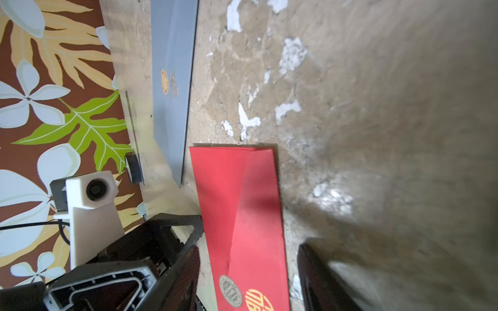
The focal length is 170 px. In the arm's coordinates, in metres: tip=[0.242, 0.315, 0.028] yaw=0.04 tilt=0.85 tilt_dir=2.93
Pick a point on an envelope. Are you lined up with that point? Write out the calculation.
Envelope: pixel (242, 215)
Going straight down, the gripper lands at: (273, 236)
Gap right in the picture ≈ -0.028 m
Gap up in the picture ≈ 0.000 m
Picture right, in the arm's axes = (cos(yaw), sin(yaw)) = (cos(0.04), sin(0.04)) = (0.999, 0.040)
Picture up, in the arm's axes = (-sin(yaw), cos(yaw)) = (-0.040, 0.999)
Move = gap right · picture right + gap up · picture up = -0.028 · (0.999, 0.040) + 0.000 · (-0.040, 0.999) = (-0.028, -0.001) m
Goal = tip + move = (0.242, 0.315) + (-0.028, -0.001) = (0.214, 0.314) m
Distance to move = √((-0.028)² + (-0.001)²) = 0.028 m
Lined up (within 0.02 m)? 0.028 ≥ 0.02, so no
